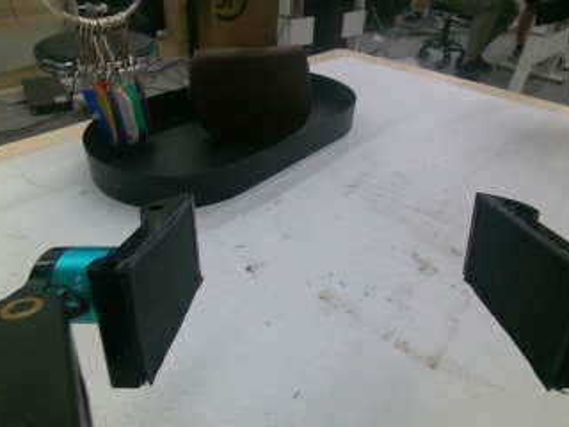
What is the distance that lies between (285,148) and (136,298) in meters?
0.27

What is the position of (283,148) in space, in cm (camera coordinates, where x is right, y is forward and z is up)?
(0.0, 33.3, 5.6)

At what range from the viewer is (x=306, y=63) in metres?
0.35

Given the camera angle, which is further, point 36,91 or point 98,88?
point 36,91

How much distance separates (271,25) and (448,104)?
2403 mm

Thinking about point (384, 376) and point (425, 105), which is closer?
point (384, 376)

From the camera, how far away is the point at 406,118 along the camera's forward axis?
0.46m

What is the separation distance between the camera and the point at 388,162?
1.216 feet

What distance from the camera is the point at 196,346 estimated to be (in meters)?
0.20

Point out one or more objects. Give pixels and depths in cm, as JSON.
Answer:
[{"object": "tags", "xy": [116, 107], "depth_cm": 32.1}, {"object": "tray", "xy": [299, 137], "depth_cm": 34.5}, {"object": "pouch", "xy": [251, 88], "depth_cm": 34.7}]

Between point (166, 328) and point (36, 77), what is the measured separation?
2526 millimetres

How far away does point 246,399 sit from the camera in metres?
0.18

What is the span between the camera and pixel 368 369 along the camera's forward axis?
19.4cm

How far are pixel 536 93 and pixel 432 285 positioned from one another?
2.91 metres

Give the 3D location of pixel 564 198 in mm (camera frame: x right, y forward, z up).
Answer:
(252, 336, 14)

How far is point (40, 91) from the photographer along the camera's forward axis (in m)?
1.98

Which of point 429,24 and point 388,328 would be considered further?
point 429,24

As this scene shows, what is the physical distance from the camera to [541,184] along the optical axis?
35.2cm
